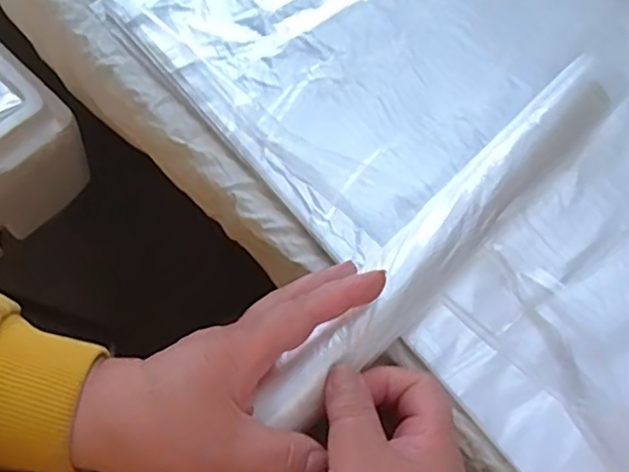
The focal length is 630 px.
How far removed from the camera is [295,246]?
406 millimetres

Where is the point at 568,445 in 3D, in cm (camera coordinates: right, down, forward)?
(14.0, 11.6, 36.5)

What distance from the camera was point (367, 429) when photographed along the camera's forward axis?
0.966 ft

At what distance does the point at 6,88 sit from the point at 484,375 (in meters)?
0.443

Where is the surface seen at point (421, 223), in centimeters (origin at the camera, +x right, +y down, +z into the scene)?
(6.1, -0.7, 37.1)

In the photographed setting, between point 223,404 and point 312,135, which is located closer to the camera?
point 223,404

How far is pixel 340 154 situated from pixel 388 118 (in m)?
0.044

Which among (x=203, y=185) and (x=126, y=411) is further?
(x=203, y=185)

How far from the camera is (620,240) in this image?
0.413 metres

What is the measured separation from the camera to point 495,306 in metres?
0.389

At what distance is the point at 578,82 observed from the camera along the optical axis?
0.414 meters

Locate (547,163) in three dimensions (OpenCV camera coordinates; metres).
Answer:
(0.141, -0.044, 0.395)

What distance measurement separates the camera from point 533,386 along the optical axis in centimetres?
37.5

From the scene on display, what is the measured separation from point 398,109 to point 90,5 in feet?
0.814

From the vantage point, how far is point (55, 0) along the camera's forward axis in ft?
1.534

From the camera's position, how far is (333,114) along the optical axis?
1.418 feet

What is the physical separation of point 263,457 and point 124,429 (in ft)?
0.212

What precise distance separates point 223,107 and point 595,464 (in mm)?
313

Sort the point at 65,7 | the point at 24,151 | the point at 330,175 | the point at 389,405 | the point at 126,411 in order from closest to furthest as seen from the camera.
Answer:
the point at 126,411, the point at 389,405, the point at 330,175, the point at 65,7, the point at 24,151

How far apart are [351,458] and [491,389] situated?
123mm

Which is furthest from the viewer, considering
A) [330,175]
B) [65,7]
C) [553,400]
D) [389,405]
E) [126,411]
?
[65,7]

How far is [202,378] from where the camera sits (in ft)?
0.942

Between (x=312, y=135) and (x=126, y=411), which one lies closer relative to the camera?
(x=126, y=411)
